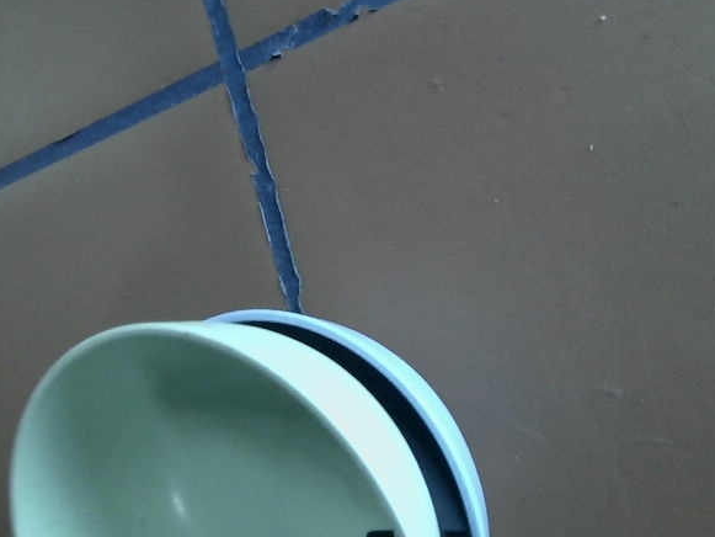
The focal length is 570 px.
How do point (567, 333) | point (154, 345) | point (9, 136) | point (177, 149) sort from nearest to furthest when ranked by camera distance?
point (154, 345) < point (567, 333) < point (177, 149) < point (9, 136)

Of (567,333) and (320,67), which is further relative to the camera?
(320,67)

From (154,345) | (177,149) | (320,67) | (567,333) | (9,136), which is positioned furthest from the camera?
(9,136)

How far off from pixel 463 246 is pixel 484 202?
0.018 meters

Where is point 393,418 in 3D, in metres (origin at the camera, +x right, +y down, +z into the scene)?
(0.012, 0.050, 0.192)

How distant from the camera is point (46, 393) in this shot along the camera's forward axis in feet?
0.576

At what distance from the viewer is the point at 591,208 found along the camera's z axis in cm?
19.6

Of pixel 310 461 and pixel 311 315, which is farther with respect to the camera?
pixel 311 315

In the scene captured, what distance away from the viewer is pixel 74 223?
278 millimetres

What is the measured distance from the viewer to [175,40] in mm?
254

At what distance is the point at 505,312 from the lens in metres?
0.208

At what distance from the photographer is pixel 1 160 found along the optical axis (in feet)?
0.962

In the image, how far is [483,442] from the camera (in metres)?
0.213

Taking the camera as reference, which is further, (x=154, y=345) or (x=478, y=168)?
(x=478, y=168)

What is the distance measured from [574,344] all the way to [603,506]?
58 mm

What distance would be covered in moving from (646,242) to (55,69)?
0.275 metres

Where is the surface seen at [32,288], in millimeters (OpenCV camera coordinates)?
(-163, 10, 289)

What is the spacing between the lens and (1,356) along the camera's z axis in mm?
298

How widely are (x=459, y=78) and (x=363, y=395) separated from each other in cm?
12.2

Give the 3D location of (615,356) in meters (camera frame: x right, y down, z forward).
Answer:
(0.090, 0.030, 0.196)

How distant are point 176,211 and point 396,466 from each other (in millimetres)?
158

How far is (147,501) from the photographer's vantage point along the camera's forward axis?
0.195 metres

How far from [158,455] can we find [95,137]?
0.519ft
